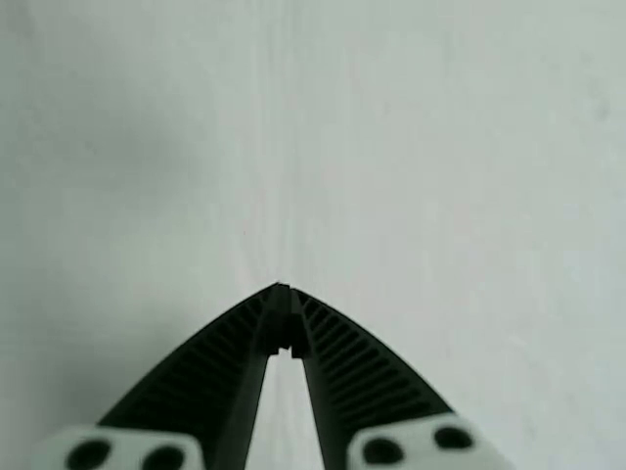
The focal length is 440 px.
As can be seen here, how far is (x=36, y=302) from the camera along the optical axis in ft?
0.649

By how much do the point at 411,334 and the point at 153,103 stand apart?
0.488 ft

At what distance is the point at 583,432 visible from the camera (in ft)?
0.717

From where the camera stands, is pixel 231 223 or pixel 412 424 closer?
pixel 412 424

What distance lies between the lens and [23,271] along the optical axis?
195mm

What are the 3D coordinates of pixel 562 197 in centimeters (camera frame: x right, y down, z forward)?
(10.8, -1.3, 18.5)

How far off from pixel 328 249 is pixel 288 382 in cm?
6.4

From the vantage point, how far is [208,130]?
0.180 metres

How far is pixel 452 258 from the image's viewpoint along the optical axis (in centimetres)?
19.4

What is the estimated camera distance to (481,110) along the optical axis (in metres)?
0.178

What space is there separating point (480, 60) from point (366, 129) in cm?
5.1

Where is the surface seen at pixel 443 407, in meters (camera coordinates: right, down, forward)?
(0.027, 0.034, 0.085)

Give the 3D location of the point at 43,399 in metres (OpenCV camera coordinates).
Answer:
(-0.121, 0.080, 0.209)

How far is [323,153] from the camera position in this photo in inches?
7.14

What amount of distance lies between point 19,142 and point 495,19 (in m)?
0.196

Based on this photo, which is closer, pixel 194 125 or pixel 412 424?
pixel 412 424

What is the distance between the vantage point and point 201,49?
0.567ft

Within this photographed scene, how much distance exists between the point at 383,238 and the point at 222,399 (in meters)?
0.118

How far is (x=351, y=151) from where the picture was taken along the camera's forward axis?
0.595 ft

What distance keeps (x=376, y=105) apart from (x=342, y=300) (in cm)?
8.4

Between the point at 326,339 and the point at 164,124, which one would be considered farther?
the point at 164,124
